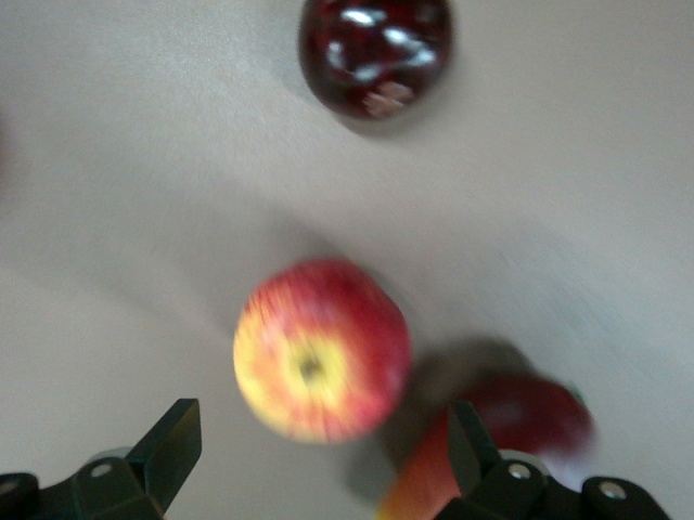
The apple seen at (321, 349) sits 156 mm from the camera.
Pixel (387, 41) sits 150 mm from the camera.
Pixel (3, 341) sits 228 mm from the camera.
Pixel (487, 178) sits 205 mm from the camera.
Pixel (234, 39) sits 196 mm from the camera.
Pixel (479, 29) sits 192 mm from the camera.
